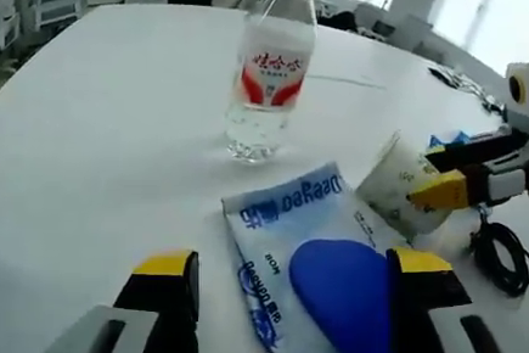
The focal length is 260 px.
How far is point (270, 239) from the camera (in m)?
0.166
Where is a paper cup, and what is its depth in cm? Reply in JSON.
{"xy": [403, 169], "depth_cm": 19.2}
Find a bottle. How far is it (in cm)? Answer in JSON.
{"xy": [279, 39], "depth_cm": 16.5}
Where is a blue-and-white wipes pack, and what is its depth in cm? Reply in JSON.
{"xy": [274, 220], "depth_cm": 17.8}
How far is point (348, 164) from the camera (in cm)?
27.6
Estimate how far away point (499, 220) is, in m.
0.267
